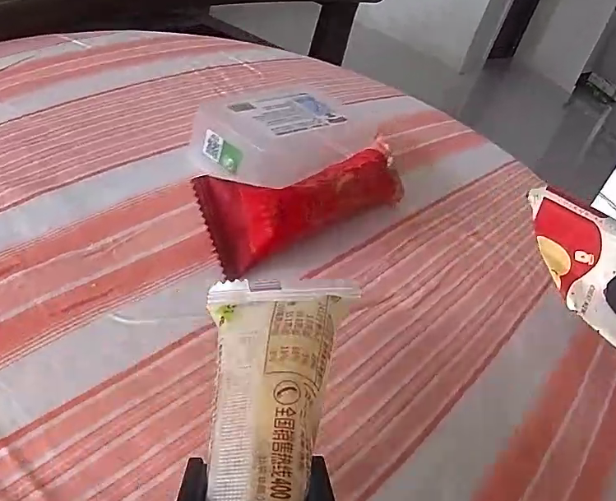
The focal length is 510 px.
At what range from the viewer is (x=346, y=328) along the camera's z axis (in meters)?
0.203

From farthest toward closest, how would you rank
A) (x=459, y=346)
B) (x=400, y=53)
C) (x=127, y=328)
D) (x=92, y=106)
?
(x=400, y=53) → (x=92, y=106) → (x=459, y=346) → (x=127, y=328)

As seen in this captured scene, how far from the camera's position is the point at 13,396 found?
0.453ft

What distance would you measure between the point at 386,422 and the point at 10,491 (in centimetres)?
13.0

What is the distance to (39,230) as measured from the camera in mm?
197

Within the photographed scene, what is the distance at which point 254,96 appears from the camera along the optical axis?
0.889ft

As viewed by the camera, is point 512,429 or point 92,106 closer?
point 512,429

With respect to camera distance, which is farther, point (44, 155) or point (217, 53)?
point (217, 53)

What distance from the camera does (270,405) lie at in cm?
10.6

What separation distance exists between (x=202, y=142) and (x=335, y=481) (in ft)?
0.588

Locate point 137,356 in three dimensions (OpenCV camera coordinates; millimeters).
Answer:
(-59, 36, 164)

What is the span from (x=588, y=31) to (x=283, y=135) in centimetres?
372.4

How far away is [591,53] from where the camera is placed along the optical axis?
305.2 centimetres

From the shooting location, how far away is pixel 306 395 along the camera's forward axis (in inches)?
4.28

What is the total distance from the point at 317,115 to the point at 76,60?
0.662 feet

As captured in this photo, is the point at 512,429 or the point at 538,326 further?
the point at 538,326

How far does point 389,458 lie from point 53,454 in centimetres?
11.2

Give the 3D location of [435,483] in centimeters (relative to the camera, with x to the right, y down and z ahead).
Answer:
(4.7, 7.9, 16.0)

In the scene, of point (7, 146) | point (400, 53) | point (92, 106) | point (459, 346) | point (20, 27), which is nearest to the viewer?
point (459, 346)

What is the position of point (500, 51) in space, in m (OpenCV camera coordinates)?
(1.284, -1.375, 3.029)

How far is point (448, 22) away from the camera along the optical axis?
228.6 cm

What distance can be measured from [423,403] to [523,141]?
2.016 meters

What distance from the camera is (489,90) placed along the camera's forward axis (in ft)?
7.735
